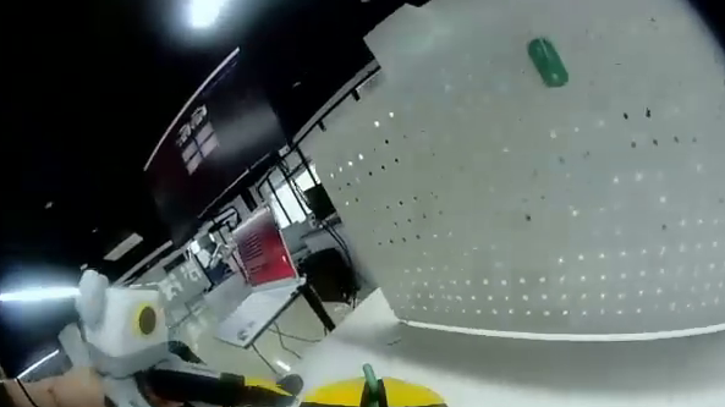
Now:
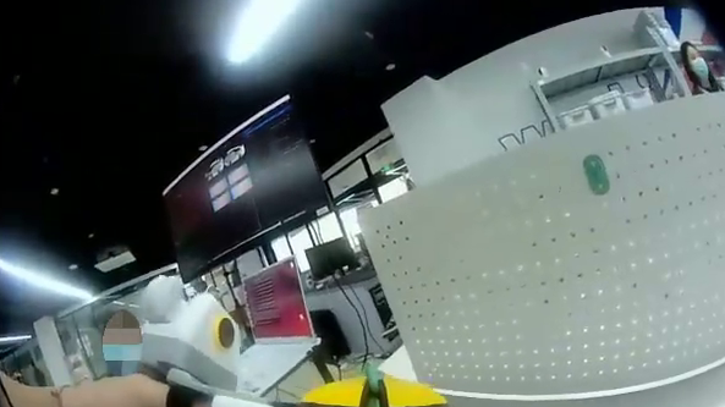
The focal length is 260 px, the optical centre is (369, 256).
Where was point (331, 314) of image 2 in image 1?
[337, 252]
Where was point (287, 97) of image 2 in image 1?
[237, 49]
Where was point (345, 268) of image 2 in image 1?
hidden
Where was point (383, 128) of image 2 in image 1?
[369, 60]
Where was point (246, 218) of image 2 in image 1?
[218, 173]
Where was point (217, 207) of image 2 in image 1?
[191, 169]
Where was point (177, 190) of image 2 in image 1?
[155, 163]
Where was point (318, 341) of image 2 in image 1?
[302, 281]
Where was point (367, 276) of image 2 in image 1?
hidden
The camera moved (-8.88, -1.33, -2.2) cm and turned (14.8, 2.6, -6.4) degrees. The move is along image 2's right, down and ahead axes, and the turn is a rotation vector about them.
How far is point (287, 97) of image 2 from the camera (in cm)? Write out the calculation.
Match in image 1: (237, 49)
Lens distortion: too large to triangulate
Depth by eye ~ 57.6 cm
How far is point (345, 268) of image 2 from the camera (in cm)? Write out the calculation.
Match in image 1: hidden, so can't triangulate
Depth by eye ~ 310.0 cm
